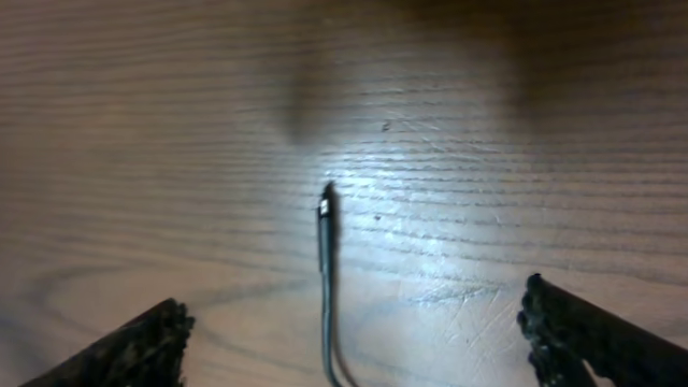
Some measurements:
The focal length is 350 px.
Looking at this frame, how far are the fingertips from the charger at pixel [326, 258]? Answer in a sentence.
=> The charger at pixel [326, 258] is located 66 millimeters from the end effector's fingertips.
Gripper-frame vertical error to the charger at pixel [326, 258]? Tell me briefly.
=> It's 23 millimeters down.
